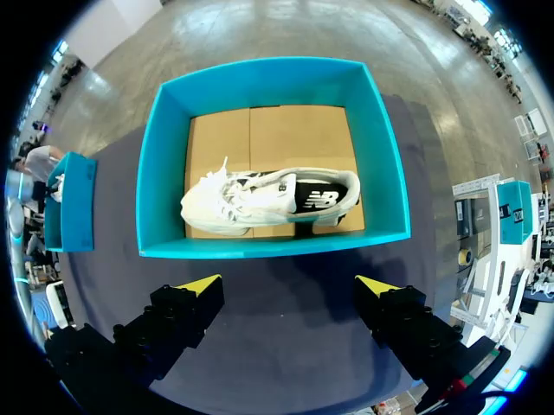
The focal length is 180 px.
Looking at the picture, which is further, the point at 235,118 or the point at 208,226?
the point at 235,118

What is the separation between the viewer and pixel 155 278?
1.035ft

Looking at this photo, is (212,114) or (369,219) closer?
(369,219)

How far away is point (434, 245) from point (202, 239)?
525 millimetres

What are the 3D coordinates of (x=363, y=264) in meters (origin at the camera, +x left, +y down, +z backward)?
(-0.146, 0.104, -0.330)

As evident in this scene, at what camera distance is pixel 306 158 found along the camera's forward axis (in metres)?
0.337

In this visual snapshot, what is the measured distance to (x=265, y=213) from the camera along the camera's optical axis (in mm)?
227

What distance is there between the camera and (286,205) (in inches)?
8.45

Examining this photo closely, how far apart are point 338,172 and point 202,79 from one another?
28.4 centimetres

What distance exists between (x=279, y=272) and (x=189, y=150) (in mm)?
313

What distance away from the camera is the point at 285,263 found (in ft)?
1.073

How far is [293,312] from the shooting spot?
1.051 ft

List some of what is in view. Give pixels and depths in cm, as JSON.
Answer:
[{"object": "white shoe", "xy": [260, 199], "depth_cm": 23.2}]

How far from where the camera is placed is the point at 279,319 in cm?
31.9

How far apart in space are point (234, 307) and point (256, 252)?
208mm

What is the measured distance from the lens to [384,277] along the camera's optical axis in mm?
330

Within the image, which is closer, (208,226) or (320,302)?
(208,226)

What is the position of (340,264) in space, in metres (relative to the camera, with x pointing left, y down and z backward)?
(-0.098, 0.100, -0.329)
